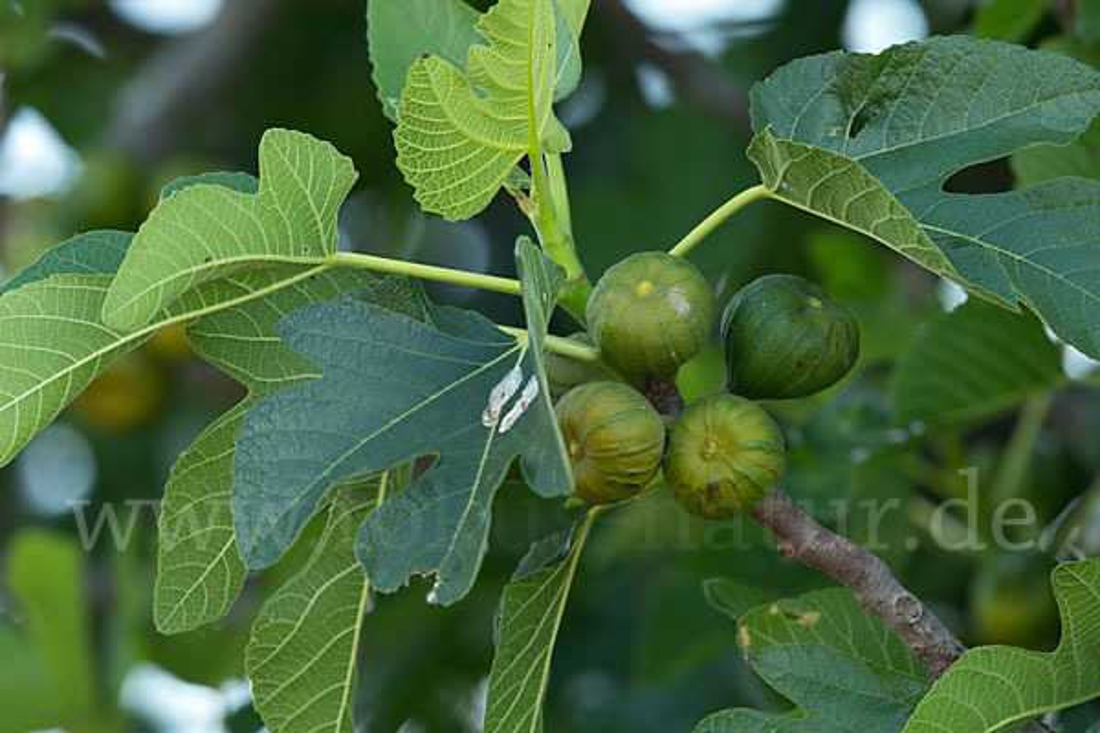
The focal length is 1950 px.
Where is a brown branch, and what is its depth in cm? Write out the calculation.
Position in the image: (866, 583)
Edges: (763, 503), (1049, 730)
Apparent size = sqrt((1049 - 763)^2 + (730 - 503)^2) = 365 px
Physical size: about 12.1 cm
Distance from the camera = focal length * physical size / apparent size = 1950 * 12.1 / 365 = 64.6 cm
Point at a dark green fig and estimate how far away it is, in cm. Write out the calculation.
Position in the image: (787, 339)
Edges: (723, 343), (858, 334)
Apparent size = sqrt((858 - 723)^2 + (343 - 334)^2) = 135 px
Physical size: about 4.6 cm
Distance from the camera = focal length * physical size / apparent size = 1950 * 4.6 / 135 = 66.4 cm
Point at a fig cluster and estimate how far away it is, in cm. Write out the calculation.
Position in the image: (712, 426)
Edges: (565, 440), (847, 312)
Apparent size = sqrt((847 - 565)^2 + (440 - 312)^2) = 310 px
Physical size: about 9.9 cm
Distance from the camera = focal length * physical size / apparent size = 1950 * 9.9 / 310 = 62.3 cm
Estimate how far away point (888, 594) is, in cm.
64.3
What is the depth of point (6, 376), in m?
0.612
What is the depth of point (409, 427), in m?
0.607
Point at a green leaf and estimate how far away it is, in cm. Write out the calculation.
Position in the image: (209, 457)
Edges: (169, 633), (283, 266)
Apparent size = sqrt((283 - 169)^2 + (633 - 266)^2) = 384 px
Physical size: about 13.1 cm
Distance from the camera = focal length * physical size / apparent size = 1950 * 13.1 / 384 = 66.5 cm
